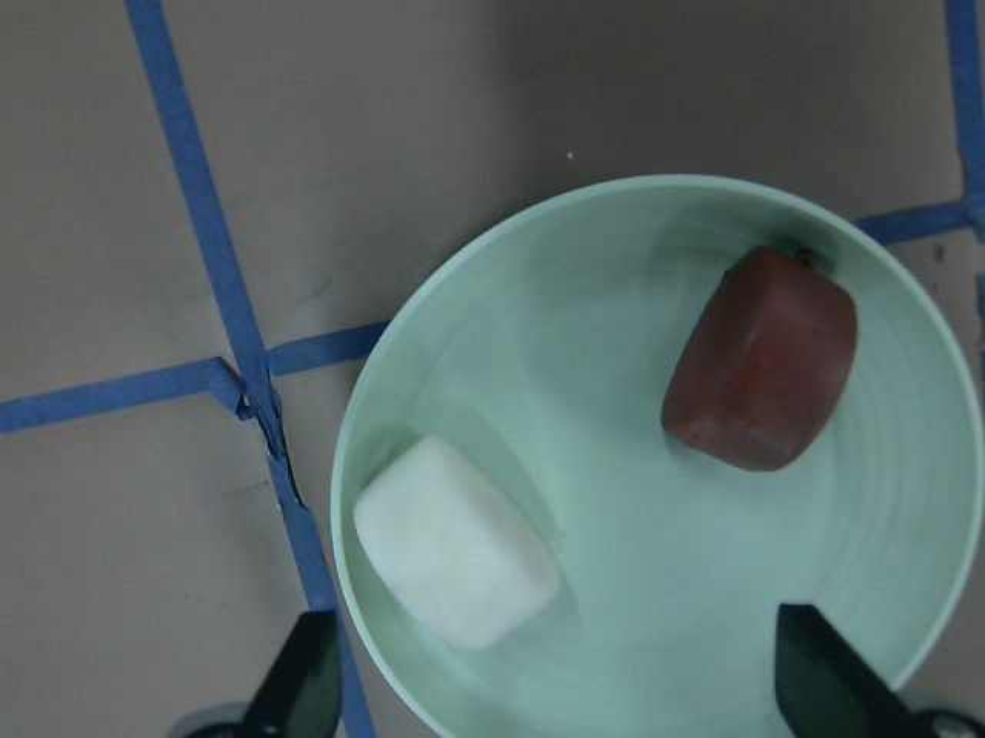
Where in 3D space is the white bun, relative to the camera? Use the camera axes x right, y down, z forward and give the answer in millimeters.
(-12, 50, 204)
